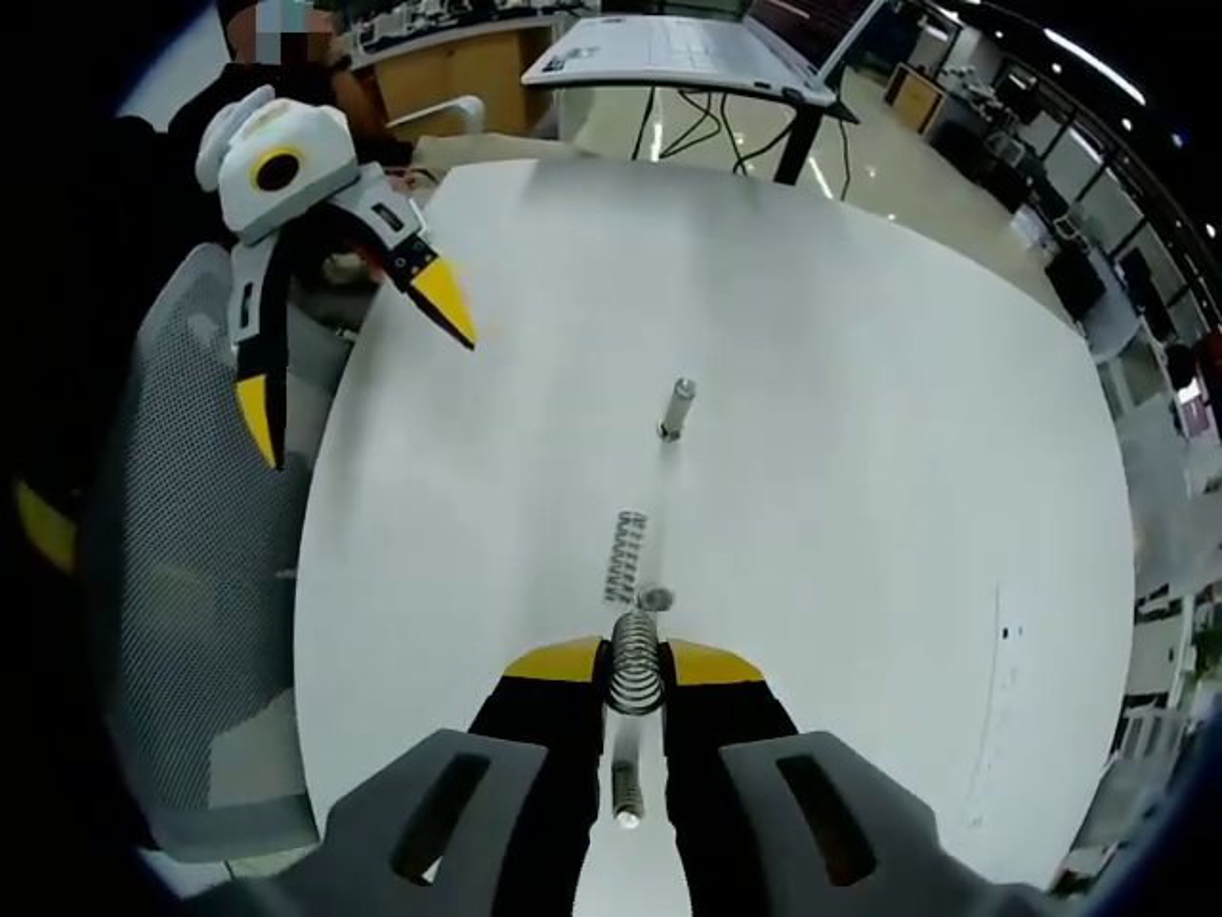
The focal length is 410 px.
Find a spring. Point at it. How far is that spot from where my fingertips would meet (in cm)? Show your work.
Where the fingertips would meet: at (638, 653), depth: about 12.5 cm
Spring: at (631, 526), depth: about 23.7 cm
Forward = object depth - fingertip depth = 23.7 - 12.5 = 11.2 cm
Right of the fingertips: about -0.1 cm
Down from the fingertips: about -2.7 cm
Distance = sqrt(forward^2 + right^2 + down^2) = sqrt(11.2^2 + (-0.1)^2 + (-2.7)^2) = 11.5 cm
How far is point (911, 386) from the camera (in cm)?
28.5
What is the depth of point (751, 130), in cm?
178.5
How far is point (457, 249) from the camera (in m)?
0.303
